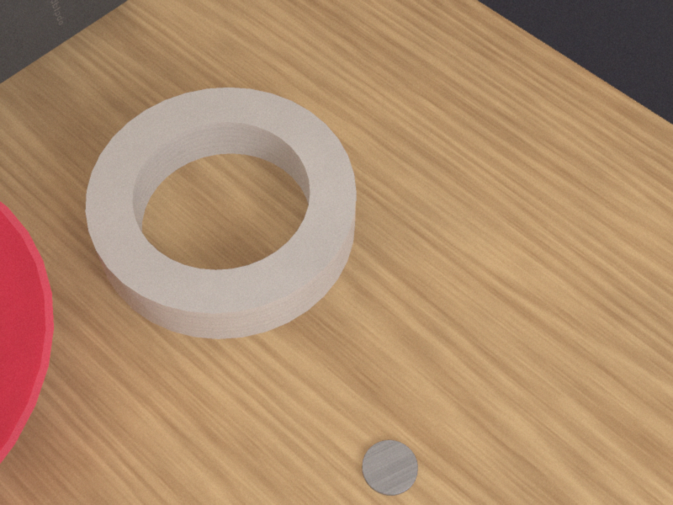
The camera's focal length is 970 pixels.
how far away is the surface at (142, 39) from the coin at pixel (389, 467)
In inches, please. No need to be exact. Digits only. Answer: 10
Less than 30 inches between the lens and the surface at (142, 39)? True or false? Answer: True.
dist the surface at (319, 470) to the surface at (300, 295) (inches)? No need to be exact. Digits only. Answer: 3
